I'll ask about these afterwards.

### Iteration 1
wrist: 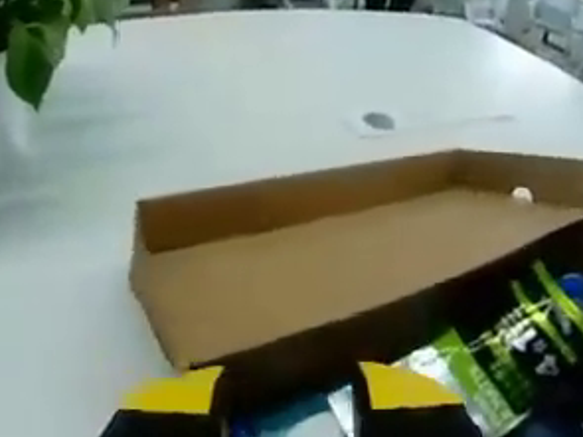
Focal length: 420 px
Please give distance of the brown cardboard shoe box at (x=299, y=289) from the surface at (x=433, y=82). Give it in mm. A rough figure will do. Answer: About 560 millimeters.

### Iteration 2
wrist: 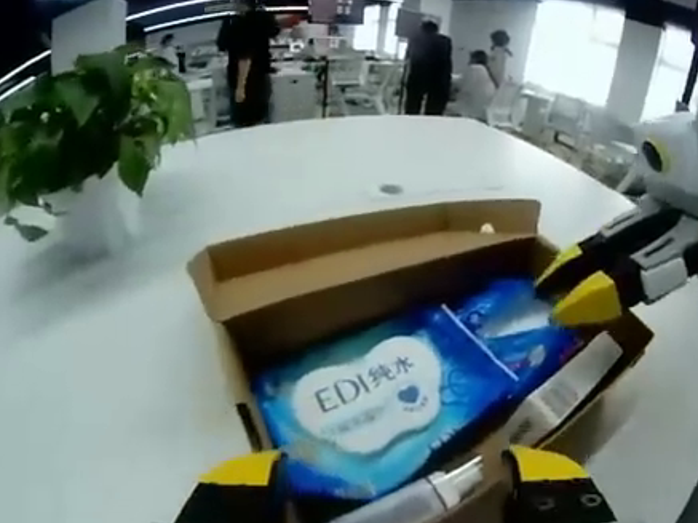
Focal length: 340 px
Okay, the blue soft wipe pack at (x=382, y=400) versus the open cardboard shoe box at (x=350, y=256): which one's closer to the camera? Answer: The blue soft wipe pack.

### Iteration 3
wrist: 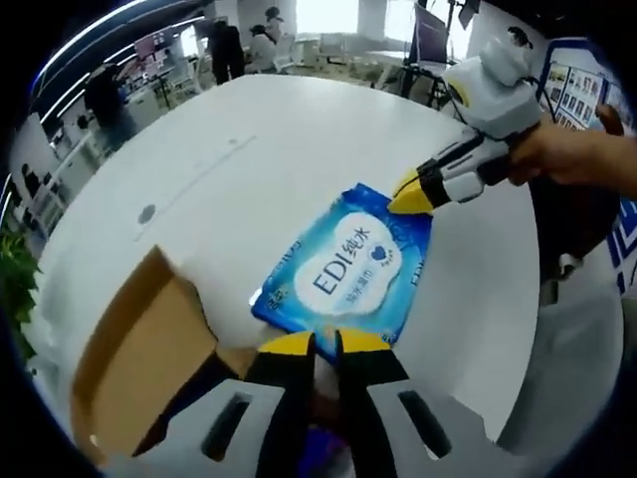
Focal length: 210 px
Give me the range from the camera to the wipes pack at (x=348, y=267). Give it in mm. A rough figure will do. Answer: About 177 millimeters.
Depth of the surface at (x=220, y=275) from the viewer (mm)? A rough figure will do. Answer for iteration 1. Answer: About 242 millimeters.
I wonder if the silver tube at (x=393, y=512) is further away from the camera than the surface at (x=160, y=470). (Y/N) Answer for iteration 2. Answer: N.

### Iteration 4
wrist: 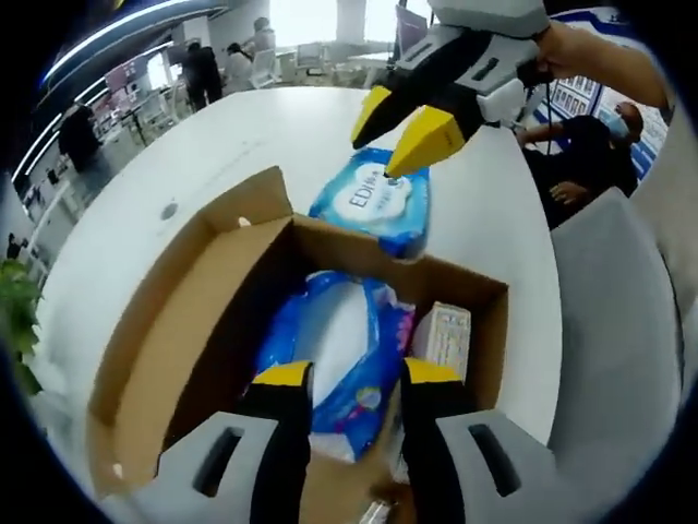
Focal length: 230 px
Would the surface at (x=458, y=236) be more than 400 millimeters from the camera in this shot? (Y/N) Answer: N.
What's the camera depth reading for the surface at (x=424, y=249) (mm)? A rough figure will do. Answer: About 249 millimeters.
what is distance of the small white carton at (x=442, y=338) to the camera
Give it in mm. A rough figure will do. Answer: About 130 millimeters.

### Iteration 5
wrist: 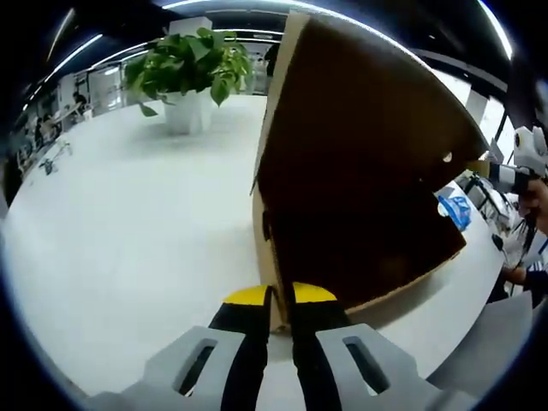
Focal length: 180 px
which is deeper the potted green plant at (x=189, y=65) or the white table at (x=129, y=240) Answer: The potted green plant.
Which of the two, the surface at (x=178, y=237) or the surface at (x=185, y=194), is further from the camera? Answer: The surface at (x=185, y=194).
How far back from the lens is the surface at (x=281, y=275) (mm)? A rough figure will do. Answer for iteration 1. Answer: About 233 millimeters.
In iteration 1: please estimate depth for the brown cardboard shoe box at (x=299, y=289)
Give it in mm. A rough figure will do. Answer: About 213 millimeters.
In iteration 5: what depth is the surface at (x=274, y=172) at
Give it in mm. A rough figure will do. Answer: About 196 millimeters.
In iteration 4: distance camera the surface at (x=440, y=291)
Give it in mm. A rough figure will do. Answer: About 146 millimeters.
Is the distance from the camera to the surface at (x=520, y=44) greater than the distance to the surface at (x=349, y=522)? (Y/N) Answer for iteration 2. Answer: Y.
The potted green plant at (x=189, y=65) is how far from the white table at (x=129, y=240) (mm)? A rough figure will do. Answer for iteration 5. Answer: About 358 millimeters.
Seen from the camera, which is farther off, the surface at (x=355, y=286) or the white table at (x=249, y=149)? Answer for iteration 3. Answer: The white table at (x=249, y=149).
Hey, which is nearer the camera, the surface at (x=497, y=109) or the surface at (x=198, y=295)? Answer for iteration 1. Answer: The surface at (x=198, y=295).
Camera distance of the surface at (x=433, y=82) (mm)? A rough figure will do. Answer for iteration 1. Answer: About 648 millimeters.
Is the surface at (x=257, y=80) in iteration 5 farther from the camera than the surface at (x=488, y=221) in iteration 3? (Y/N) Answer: Y.
